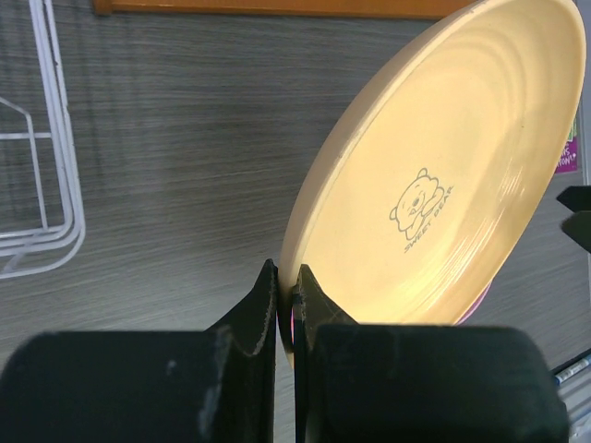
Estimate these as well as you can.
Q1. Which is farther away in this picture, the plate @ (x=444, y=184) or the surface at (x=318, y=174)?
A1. The plate @ (x=444, y=184) is farther.

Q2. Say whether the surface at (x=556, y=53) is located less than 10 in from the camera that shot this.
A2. yes

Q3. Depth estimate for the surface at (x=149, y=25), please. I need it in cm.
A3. Depth: 28.1 cm.

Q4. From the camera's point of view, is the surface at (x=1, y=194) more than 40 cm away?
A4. no

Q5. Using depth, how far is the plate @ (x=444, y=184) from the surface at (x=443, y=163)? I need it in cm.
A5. Just about 1.4 cm.

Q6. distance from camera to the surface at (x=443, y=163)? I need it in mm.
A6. 182 mm from the camera.

